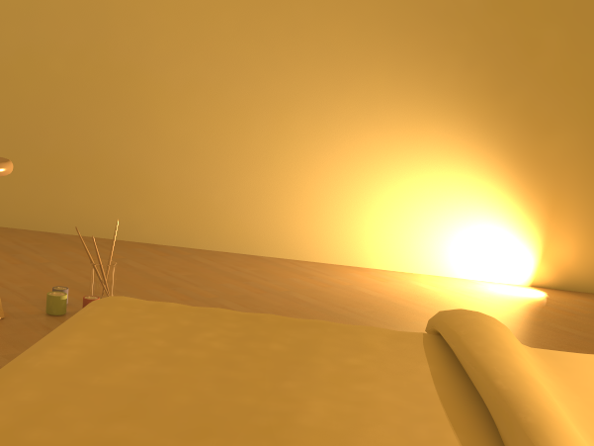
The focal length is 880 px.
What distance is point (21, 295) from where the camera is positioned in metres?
3.40

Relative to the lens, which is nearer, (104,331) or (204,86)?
(104,331)

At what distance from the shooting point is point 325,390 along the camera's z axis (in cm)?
138

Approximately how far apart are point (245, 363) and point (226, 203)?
321 cm

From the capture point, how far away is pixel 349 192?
4.59 meters

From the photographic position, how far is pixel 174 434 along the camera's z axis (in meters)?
1.15

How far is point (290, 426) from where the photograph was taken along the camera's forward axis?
3.98ft

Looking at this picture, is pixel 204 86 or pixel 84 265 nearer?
pixel 84 265

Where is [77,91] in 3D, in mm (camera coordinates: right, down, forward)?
(-1168, -700, 4636)

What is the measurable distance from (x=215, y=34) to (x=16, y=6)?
1.08 m

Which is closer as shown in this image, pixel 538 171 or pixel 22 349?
pixel 22 349

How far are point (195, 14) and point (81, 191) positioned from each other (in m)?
1.13

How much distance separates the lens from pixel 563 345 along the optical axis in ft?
11.3

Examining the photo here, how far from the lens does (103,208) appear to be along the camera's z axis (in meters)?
4.71

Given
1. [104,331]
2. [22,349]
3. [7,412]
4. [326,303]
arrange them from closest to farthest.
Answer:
[7,412] → [104,331] → [22,349] → [326,303]

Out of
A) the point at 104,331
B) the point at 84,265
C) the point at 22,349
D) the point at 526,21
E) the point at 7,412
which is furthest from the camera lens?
the point at 526,21

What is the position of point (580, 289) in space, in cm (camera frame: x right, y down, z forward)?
(146, 34, 456)

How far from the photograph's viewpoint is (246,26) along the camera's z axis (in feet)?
14.8

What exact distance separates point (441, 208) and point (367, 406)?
3320mm

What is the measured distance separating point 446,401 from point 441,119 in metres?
3.25

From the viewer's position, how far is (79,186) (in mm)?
4707

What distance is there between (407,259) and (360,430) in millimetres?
3421

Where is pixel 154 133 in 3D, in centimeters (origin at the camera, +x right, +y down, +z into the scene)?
(-76, -48, 463)
